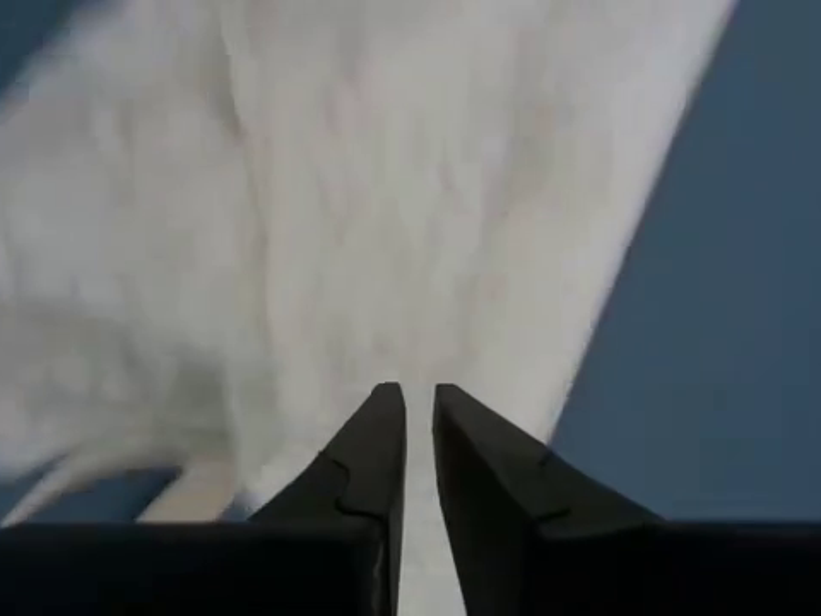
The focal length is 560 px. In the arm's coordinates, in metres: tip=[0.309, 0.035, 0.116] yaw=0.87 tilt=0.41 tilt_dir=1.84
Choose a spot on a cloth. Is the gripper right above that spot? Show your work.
Cloth: pixel (339, 225)
Where the gripper would land: (332, 357)
Error right in the image ≈ 0.002 m
Error up in the image ≈ 0.054 m
Image right, in the arm's axes = (cos(yaw), sin(yaw)) = (cos(0.87), sin(0.87)) = (0.645, 0.764)
Image up, in the arm's axes = (-sin(yaw), cos(yaw)) = (-0.764, 0.645)
Move = error right × image right + error up × image up = 0.002 × (0.645, 0.764) + 0.054 × (-0.764, 0.645) = (-0.040, 0.036) m
Goal = tip + move = (0.309, 0.035) + (-0.040, 0.036) = (0.269, 0.071) m
Length of the move = √((-0.040)² + 0.036²) = 0.054 m
Lined up (within 0.02 m)? 0.054 ≥ 0.02, so no
